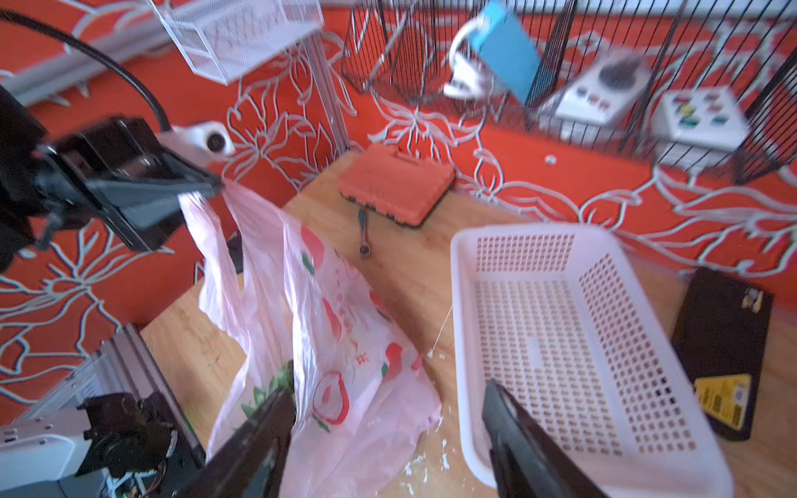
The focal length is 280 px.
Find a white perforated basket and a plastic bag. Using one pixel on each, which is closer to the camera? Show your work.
White perforated basket: at (557, 329), depth ≈ 48.6 cm
Plastic bag: at (369, 381), depth ≈ 30.8 cm
Compare the depths: 30.8 < 48.6
Closer: plastic bag
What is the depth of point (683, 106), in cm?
31.3
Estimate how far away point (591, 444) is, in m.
0.393
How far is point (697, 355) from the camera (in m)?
0.412
